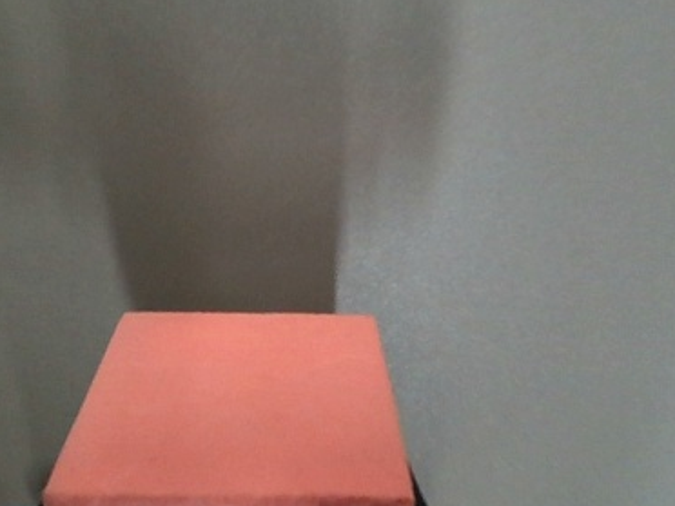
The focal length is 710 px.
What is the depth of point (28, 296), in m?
0.22
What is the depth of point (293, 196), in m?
0.21
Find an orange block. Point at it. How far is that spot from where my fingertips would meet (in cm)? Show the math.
Where the fingertips would meet: pixel (244, 494), depth: about 16.4 cm
Orange block: pixel (229, 492), depth: about 11.6 cm
Forward = object depth - fingertip depth = 11.6 - 16.4 = -4.8 cm
Right of the fingertips: about 0.1 cm
Down from the fingertips: about -1.9 cm
Total distance = sqrt(forward^2 + right^2 + down^2) = sqrt((-4.8)^2 + 0.1^2 + (-1.9)^2) = 5.2 cm
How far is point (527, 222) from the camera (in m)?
0.21
